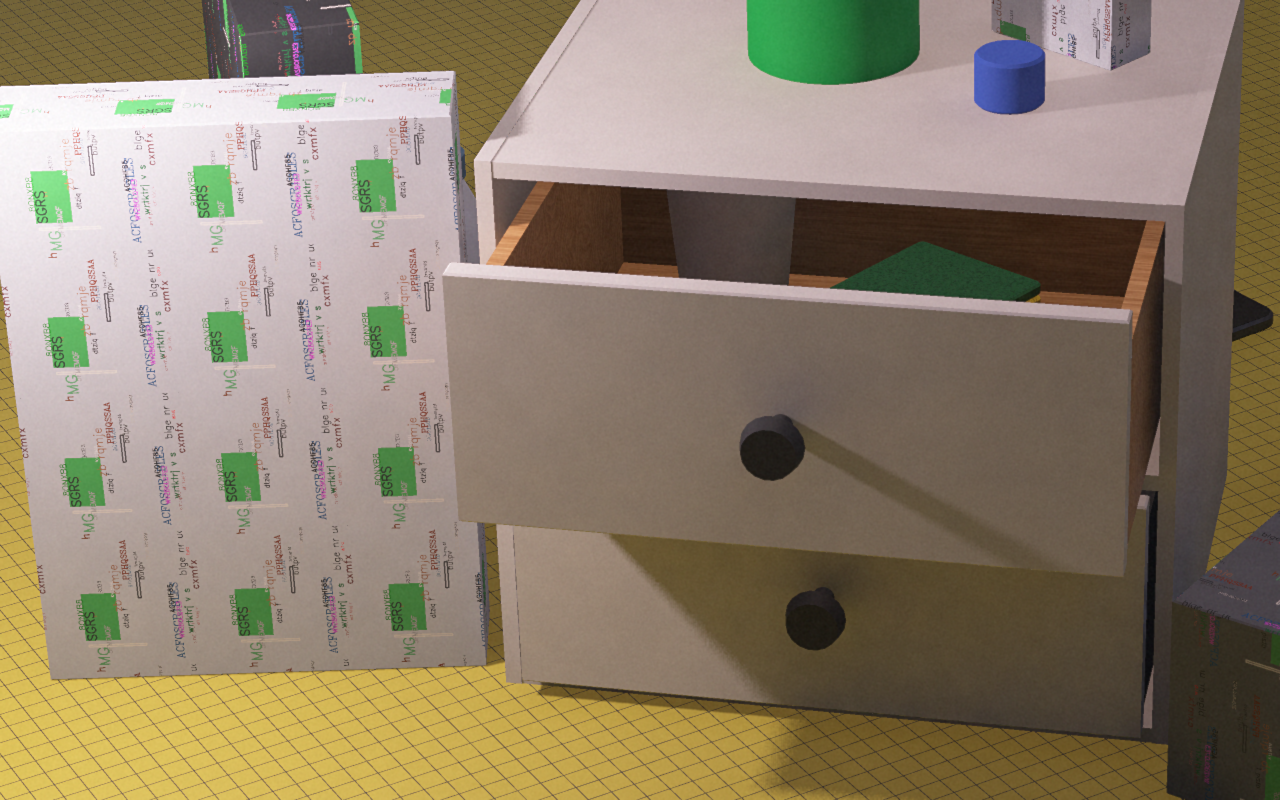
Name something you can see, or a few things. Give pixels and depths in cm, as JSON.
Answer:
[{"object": "box", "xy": [240, 373], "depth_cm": 178.6}]

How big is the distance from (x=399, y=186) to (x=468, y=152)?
661 mm

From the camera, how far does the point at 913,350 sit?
1.61 m

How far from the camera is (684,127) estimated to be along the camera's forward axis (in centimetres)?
174.6

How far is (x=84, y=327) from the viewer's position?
1776 mm

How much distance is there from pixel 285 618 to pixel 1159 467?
1.396 ft

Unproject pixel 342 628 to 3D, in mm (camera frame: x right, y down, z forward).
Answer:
(-141, 109, 1849)

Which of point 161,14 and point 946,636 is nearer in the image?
point 946,636

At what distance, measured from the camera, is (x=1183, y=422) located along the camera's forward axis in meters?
1.73

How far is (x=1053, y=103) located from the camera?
5.757ft

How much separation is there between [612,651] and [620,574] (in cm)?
4.2

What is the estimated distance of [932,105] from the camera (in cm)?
175.8

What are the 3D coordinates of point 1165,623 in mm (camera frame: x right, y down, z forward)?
(236, 100, 1747)

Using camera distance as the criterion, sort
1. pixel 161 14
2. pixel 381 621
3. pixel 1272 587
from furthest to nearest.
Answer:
1. pixel 161 14
2. pixel 381 621
3. pixel 1272 587

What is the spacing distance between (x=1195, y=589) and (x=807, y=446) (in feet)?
0.63

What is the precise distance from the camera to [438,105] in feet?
5.70

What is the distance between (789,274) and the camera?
1.86 metres
